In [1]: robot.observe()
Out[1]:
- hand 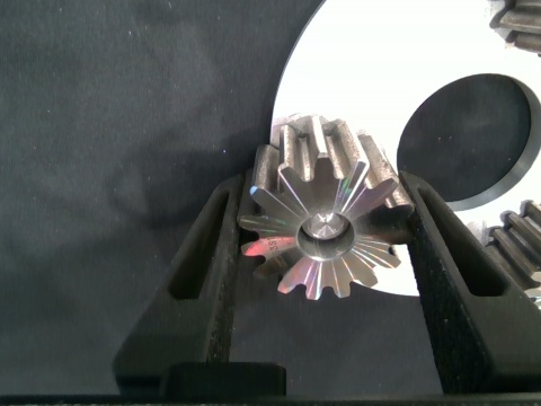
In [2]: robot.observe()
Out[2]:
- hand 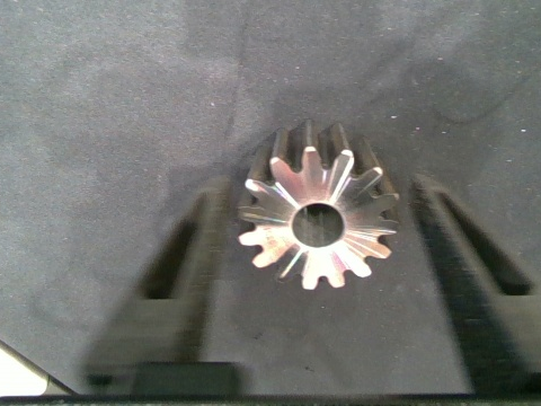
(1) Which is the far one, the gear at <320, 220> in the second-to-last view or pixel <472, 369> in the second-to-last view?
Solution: the gear at <320, 220> in the second-to-last view
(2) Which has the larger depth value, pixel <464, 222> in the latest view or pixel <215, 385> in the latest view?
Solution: pixel <464, 222> in the latest view
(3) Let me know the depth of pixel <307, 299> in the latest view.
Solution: 16.3cm
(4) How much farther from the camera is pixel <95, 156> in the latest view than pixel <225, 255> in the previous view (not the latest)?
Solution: 5.0cm
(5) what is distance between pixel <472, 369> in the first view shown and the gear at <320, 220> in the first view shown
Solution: 5.2cm
